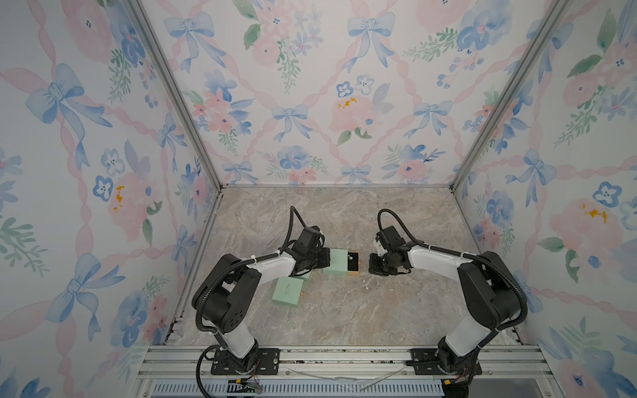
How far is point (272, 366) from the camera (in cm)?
74.8
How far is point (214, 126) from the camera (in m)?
1.017
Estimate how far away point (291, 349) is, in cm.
79.3
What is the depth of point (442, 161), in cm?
115.8
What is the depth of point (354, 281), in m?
0.925
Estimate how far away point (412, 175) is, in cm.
123.0
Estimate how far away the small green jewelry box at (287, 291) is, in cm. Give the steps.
Physical size ≈ 9.9 cm
Edges: (273, 291), (301, 291)
Apparent size = 301 - 273 = 28 px
Focal length ≈ 250 px
Distance from the camera = focal length × physical size / apparent size = 250 × 9.9 / 28 = 88.4 cm
